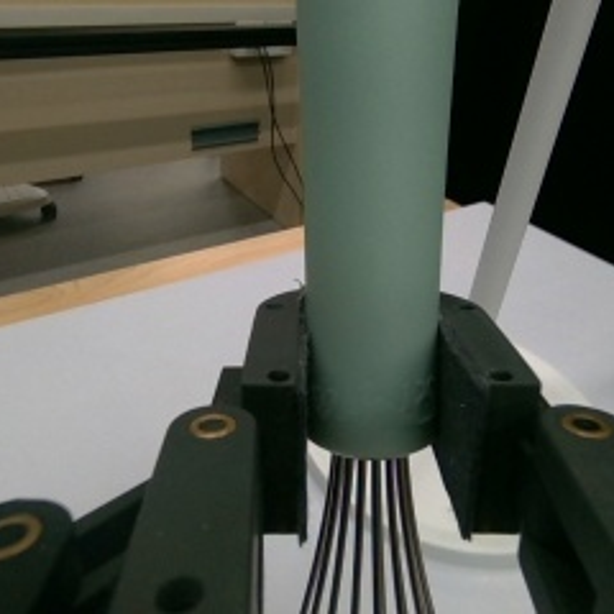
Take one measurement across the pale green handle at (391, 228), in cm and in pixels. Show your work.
True span ~ 2.1 cm
Edges: (305, 228), (441, 228)
Span in pixels = 441 - 305 = 136 px
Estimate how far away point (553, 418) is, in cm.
7.1
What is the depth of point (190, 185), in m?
2.12
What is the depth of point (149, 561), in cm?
5.0
